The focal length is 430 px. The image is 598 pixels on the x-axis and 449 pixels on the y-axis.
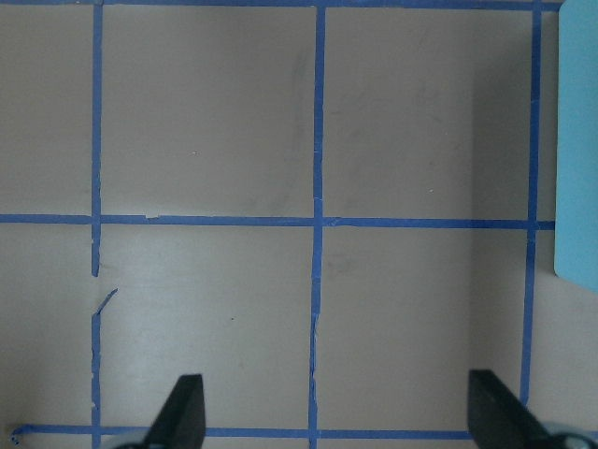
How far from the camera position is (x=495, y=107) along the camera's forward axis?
0.476 m

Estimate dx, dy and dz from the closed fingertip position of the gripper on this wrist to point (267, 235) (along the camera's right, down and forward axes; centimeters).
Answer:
(-5.2, -4.5, 32.1)

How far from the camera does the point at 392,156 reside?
1.568ft

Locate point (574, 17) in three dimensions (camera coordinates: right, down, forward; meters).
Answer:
(0.285, -0.216, 0.454)

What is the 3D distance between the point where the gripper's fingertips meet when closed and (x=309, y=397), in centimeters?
35.7

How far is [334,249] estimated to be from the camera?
48.2 centimetres

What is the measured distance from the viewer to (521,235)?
48.2 cm

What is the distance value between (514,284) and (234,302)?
314mm

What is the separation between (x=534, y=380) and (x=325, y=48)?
17.34 inches

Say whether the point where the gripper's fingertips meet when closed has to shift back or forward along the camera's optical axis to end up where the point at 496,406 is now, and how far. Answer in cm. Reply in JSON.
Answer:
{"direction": "back", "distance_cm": 3.6}

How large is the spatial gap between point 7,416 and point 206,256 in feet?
0.966

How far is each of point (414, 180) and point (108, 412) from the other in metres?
0.433

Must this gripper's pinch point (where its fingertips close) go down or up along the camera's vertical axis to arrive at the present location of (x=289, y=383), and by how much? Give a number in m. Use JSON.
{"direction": "down", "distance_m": 0.122}

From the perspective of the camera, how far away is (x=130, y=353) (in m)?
0.486

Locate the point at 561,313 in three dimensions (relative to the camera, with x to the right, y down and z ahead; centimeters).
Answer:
(29.0, 10.4, 48.6)

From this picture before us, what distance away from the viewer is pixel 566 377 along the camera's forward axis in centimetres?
48.9

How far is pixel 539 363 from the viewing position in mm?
488

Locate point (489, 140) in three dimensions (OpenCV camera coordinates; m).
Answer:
(0.204, -0.089, 0.478)

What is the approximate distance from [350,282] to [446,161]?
17.1 cm

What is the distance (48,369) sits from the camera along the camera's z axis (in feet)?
1.595

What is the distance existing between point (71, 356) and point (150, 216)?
0.183m

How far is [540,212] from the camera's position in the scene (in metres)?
0.481
